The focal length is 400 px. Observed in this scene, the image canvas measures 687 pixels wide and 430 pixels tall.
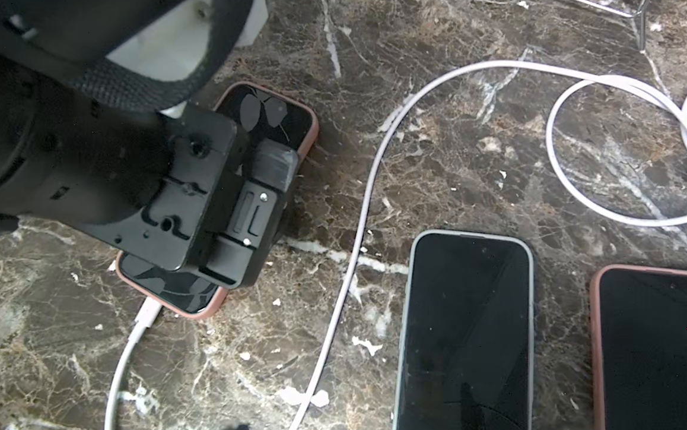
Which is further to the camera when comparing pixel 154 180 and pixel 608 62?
pixel 608 62

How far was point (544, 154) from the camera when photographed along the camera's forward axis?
25.5cm

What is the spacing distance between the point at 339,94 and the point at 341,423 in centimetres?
20.4

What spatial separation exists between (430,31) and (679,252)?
0.733 feet

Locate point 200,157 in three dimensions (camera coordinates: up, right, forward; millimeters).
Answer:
(23, -59, 180)

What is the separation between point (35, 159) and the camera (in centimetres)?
13.3

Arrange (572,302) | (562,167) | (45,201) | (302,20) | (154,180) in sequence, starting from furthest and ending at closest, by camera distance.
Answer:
(302,20), (562,167), (572,302), (154,180), (45,201)

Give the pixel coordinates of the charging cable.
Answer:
(117, 388)

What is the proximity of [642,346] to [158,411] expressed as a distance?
279 millimetres

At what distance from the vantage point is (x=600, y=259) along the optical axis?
229 millimetres

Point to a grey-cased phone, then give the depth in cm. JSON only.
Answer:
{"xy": [462, 342], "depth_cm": 21.9}

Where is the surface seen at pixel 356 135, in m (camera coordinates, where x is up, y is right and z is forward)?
(0.052, 0.011, 0.284)

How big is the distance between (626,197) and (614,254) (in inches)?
1.49

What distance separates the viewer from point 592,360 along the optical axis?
0.683ft

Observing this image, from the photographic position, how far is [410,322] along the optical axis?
230 mm

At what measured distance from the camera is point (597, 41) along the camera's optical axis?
0.903 ft

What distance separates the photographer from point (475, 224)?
0.818 feet

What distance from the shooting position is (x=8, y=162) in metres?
0.13

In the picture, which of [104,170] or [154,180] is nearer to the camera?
[104,170]
